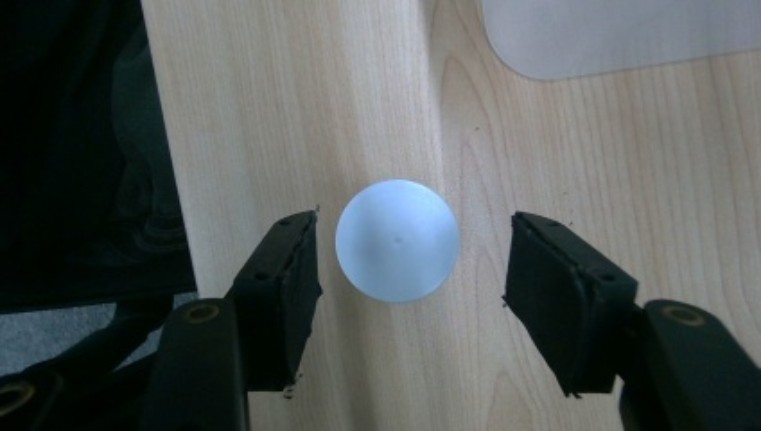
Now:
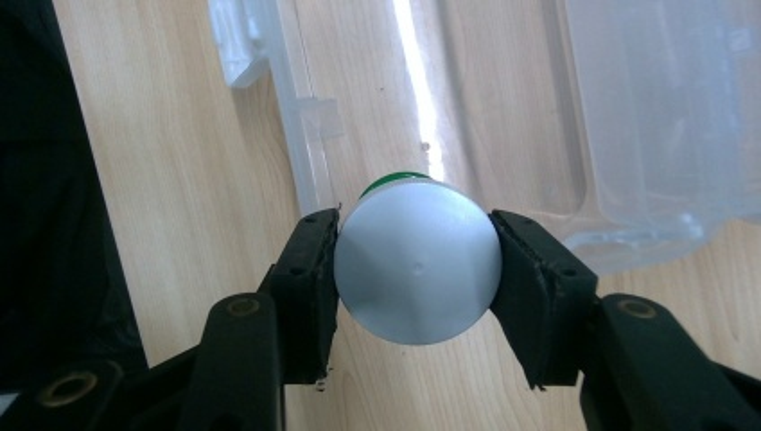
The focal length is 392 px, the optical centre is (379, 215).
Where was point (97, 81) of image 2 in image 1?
out of view
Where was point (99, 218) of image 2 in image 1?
[125, 52]
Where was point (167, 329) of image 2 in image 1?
[218, 171]
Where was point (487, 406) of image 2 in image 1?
hidden
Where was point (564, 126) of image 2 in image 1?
out of view
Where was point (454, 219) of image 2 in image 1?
moved
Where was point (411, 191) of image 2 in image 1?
moved
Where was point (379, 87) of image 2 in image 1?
out of view
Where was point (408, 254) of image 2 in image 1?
moved
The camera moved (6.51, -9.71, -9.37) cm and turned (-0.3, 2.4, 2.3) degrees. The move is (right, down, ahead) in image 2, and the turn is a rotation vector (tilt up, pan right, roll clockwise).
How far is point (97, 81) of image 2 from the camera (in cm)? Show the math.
Match in image 1: out of view, so can't triangulate
Estimated depth ≈ 25.8 cm
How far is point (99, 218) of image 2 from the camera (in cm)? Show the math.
Match in image 1: (125, 52)
Lens distortion: small
Without the rotation = (125, 52) rotated by (0.3, -2.4, -2.3) degrees = (94, 56)
Disparity in y = 56 - 218 = -162 px
Pixels from centre = 56 - 215 = -159 px
Depth = (focal length · move down - pixels from centre · move ahead) / disparity = (392 · (-9.71) - (-159) · (-9.37)) / (-162) = (-3806.32 - 1489.83) / (-162) = -5296.15 / (-162) = 32.7 cm
